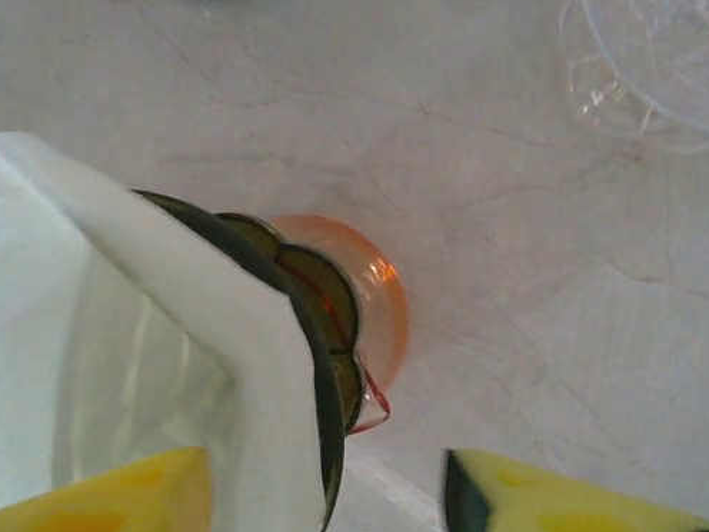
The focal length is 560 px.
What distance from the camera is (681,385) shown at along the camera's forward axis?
0.852 feet

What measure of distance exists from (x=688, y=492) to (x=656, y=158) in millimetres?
151

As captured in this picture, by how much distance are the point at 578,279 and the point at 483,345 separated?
5.3 cm

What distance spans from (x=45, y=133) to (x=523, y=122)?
0.256 meters

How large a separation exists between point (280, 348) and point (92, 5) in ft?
0.916

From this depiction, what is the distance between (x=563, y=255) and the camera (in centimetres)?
26.5

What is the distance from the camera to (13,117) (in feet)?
1.010

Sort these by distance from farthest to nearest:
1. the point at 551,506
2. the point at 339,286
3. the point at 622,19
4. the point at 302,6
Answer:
the point at 302,6
the point at 622,19
the point at 339,286
the point at 551,506

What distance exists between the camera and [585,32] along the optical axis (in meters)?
0.257

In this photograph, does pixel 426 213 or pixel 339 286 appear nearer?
pixel 339 286

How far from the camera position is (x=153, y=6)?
0.953 feet

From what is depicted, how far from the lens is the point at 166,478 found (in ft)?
0.250

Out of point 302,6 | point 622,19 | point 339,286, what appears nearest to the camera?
point 339,286

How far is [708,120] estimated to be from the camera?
0.251m

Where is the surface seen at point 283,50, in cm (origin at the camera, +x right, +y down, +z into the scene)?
(-3.6, -10.8, 28.0)

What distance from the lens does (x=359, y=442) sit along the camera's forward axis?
0.285 meters

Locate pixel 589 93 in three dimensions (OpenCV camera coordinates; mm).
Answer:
(106, -78, 259)

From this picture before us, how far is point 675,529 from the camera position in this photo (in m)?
0.066

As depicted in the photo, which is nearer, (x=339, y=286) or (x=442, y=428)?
(x=339, y=286)

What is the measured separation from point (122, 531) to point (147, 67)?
0.280 metres

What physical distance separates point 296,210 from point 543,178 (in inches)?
4.68

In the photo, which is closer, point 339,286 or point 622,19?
point 339,286

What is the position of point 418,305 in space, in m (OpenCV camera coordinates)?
(0.031, 0.019, 0.277)
